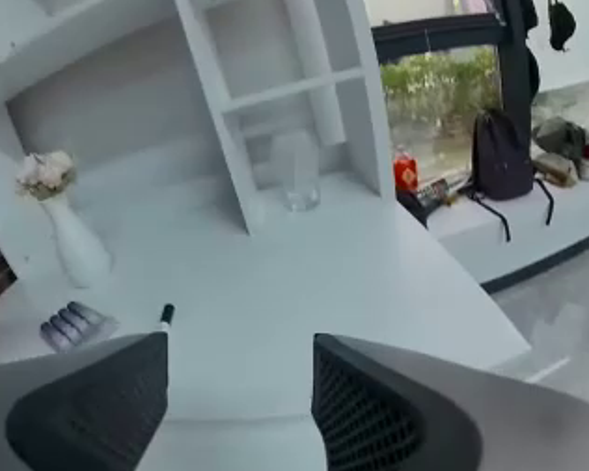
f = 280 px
the black marker at (166,311) distance to camera (metres) ... 0.378
depth of the purple-keyed calculator at (68,324) (metres) ... 0.347
pixel (150,321) range from camera (metres) ... 0.382
